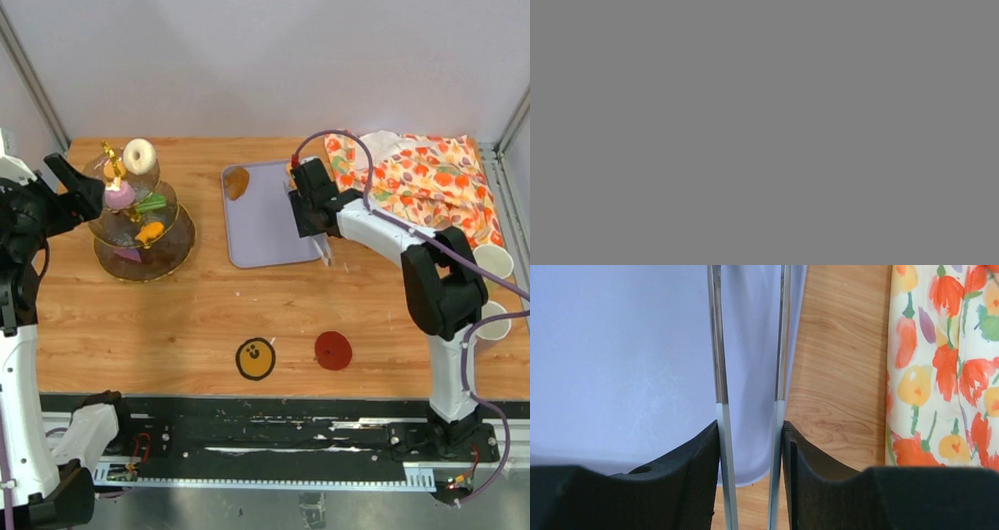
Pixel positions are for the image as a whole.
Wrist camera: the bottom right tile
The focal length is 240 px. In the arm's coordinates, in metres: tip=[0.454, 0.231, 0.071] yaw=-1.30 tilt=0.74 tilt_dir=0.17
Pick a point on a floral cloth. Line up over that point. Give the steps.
Floral cloth: at (945, 348)
Spot straight below the gripper: (750, 412)
Offset right in the picture ≈ 0.158 m
Offset up in the picture ≈ 0.053 m
Picture right, in the arm's axes = (cos(yaw), sin(yaw)) = (cos(-1.30), sin(-1.30)) = (0.267, -0.964)
Picture up, in the arm's axes = (-sin(yaw), cos(yaw)) = (0.964, 0.267)
Move = offset right × picture right + offset up × picture up = 0.158 × (0.267, -0.964) + 0.053 × (0.964, 0.267) = (0.093, -0.138) m
Goal = tip + move = (0.454, 0.231) + (0.093, -0.138) = (0.547, 0.093) m
Length of the move = √(0.093² + (-0.138)²) = 0.166 m
Lined up before moving (within 0.02 m)? 0.166 ≥ 0.02, so no
